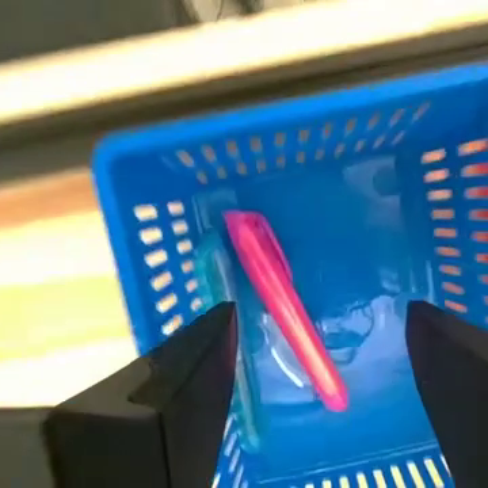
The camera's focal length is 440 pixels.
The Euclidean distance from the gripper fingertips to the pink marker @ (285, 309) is 2.2 in.
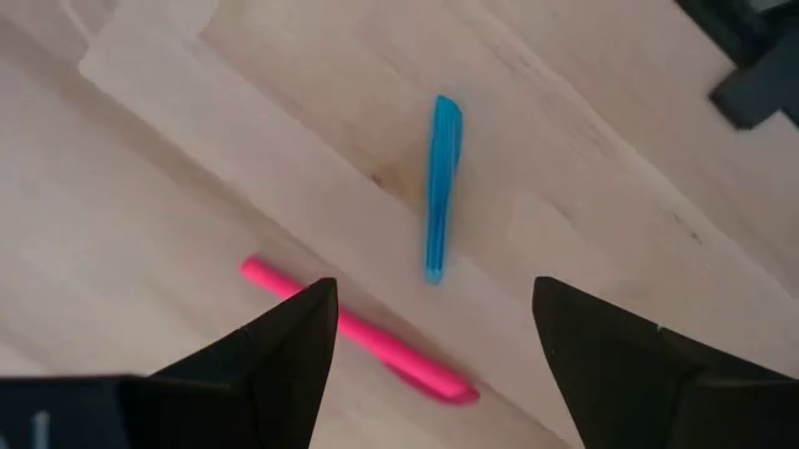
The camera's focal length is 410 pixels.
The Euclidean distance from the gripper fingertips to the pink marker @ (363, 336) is 4.3 in.
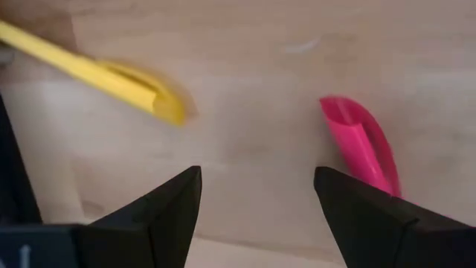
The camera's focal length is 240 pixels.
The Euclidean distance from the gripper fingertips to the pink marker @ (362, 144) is 1.8 in.
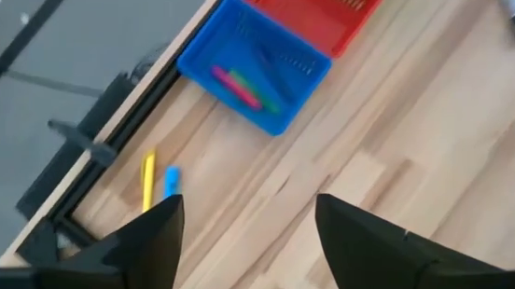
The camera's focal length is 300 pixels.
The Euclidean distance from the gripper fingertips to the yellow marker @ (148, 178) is 12.3 in.
